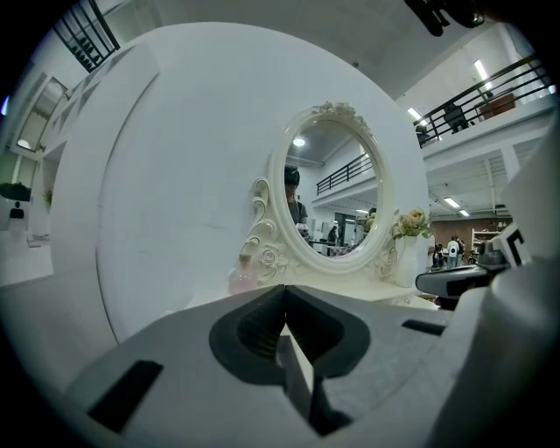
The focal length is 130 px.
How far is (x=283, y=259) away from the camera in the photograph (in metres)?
0.398

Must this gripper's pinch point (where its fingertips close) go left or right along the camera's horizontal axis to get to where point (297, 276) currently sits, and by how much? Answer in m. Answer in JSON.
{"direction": "right", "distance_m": 0.044}

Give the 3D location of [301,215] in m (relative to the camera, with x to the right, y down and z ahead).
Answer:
(0.067, -0.016, 0.444)

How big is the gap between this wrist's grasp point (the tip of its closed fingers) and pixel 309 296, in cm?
2.6

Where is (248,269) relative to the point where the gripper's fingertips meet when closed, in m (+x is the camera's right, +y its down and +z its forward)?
(-0.095, 0.074, 0.216)

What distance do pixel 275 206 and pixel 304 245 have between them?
5.92 inches

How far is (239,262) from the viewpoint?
322 millimetres

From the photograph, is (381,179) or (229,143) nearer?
(229,143)

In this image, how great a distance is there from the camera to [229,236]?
1.341 feet

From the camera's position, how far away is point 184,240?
38.2cm

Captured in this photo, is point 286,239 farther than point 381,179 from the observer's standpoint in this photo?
No

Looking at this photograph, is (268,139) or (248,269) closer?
(248,269)

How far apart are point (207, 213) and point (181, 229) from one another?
0.111 m

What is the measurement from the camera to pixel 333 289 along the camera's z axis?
0.407m

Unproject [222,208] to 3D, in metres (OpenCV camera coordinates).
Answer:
(-0.191, -0.038, 0.408)

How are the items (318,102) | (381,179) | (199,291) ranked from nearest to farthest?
(199,291), (318,102), (381,179)

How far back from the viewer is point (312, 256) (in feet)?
1.318

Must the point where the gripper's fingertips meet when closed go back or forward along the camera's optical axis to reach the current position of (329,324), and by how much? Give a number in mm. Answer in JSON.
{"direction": "back", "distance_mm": 53}

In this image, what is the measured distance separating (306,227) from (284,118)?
0.423 metres

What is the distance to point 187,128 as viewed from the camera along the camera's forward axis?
38.8cm

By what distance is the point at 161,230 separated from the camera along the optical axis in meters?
0.367

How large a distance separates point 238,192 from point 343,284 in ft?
1.604

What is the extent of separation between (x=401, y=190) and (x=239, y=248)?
2.533 feet

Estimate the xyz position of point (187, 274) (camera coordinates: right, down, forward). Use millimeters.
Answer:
(-320, 185, 378)

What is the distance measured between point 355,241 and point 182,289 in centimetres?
67.4

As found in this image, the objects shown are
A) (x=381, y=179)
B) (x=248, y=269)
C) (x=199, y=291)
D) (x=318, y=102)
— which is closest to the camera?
(x=248, y=269)

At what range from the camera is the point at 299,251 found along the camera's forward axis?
396 millimetres
